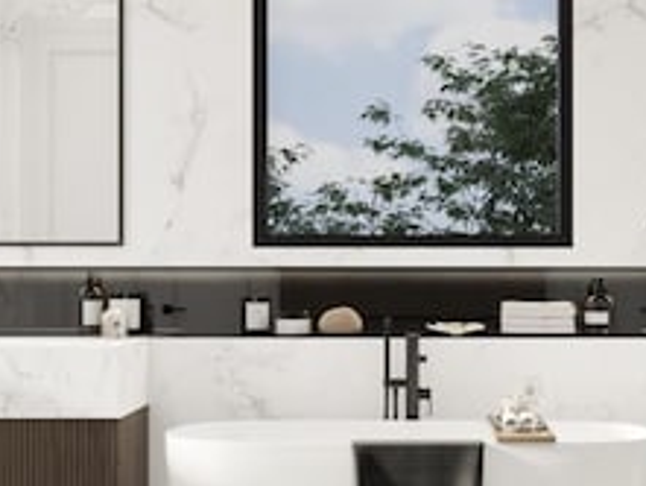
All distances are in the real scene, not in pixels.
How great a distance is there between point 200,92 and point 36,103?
1.94 feet

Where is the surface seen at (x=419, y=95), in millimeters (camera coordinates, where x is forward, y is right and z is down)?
(6361, 350, -535)

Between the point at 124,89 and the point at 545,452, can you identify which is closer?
the point at 545,452

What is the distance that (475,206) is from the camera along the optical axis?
6362 millimetres

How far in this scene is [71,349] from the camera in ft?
19.2

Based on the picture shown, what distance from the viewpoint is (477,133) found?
6353 mm

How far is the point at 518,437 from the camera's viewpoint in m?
5.49

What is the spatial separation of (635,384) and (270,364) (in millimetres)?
1303

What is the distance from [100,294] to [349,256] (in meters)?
0.92

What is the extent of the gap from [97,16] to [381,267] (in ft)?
4.50

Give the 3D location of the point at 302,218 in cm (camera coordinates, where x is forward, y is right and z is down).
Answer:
(640, -7, -9)

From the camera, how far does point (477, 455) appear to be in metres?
5.34

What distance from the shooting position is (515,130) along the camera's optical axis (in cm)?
635

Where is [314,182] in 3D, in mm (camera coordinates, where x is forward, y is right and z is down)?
(6393, -31, -218)

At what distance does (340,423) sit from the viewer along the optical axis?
613 cm

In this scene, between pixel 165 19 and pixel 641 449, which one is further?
pixel 165 19

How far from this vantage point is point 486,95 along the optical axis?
250 inches

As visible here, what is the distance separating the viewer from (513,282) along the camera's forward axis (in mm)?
6417

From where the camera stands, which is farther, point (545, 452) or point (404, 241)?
point (404, 241)

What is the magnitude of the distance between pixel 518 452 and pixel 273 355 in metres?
1.23

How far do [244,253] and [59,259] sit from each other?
0.67m
